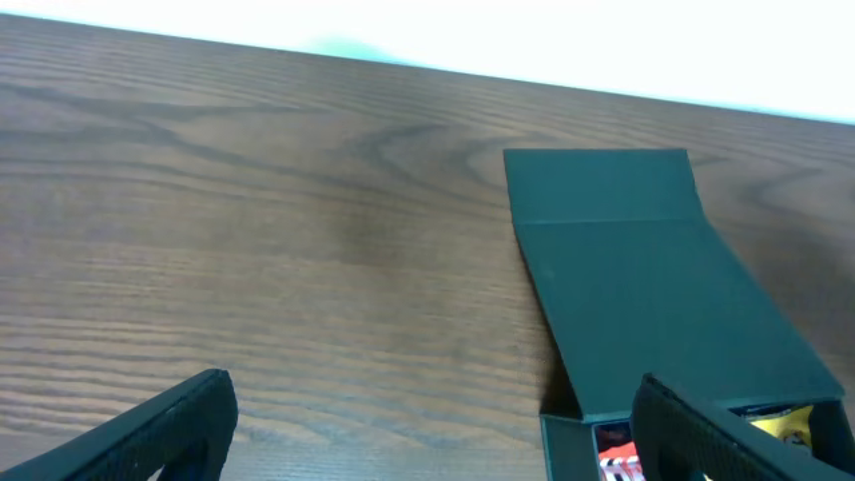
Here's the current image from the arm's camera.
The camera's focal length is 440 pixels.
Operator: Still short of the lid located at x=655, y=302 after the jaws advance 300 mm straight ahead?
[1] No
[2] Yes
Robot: 1
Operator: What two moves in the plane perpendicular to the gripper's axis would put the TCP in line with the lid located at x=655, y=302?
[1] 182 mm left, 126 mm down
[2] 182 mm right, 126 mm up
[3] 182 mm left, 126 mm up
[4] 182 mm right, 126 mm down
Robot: 4
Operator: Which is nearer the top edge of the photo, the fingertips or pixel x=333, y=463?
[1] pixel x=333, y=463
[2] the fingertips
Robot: 2
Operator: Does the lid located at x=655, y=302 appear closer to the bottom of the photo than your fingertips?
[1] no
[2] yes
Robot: 1
